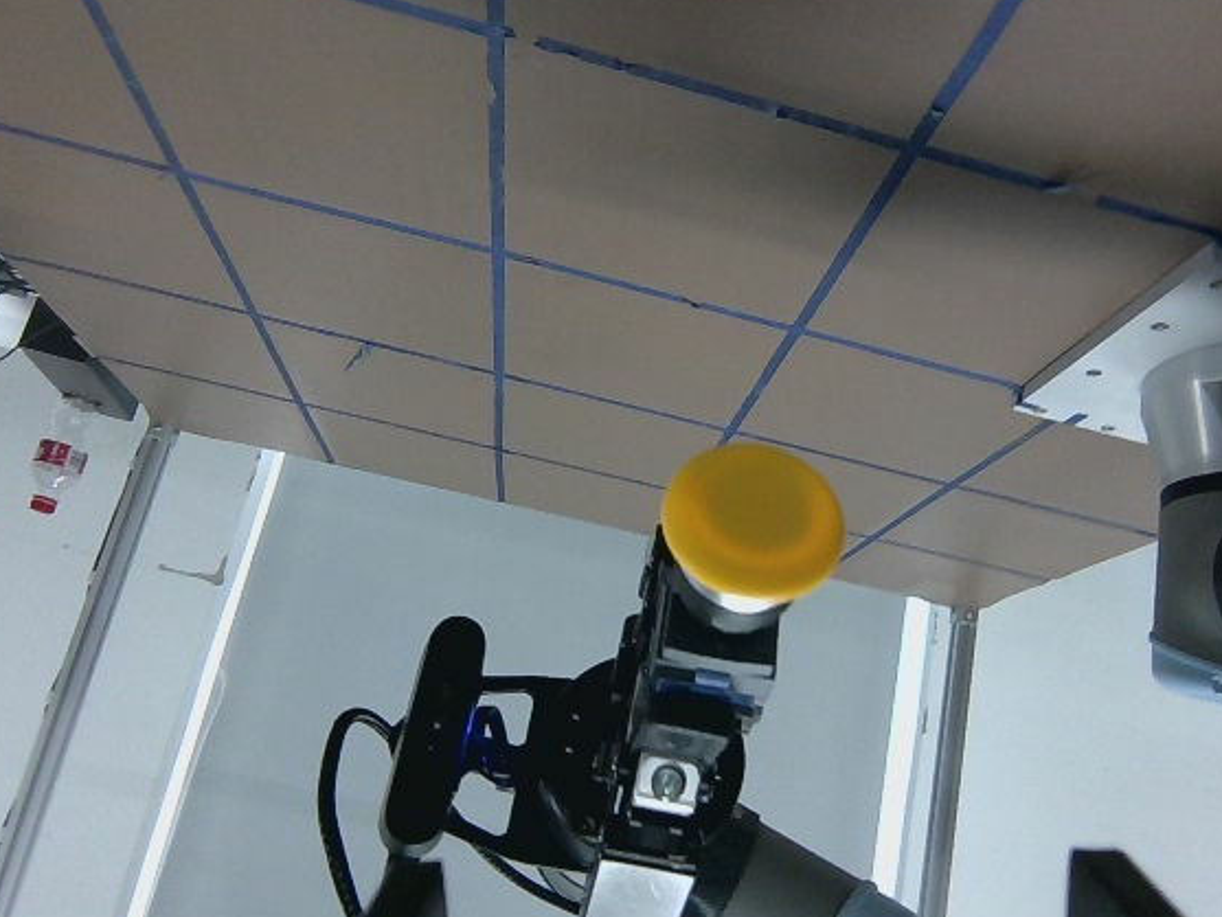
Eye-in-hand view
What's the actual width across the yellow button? Looks like 58 mm.
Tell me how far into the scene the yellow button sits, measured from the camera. Maybe 314 mm.
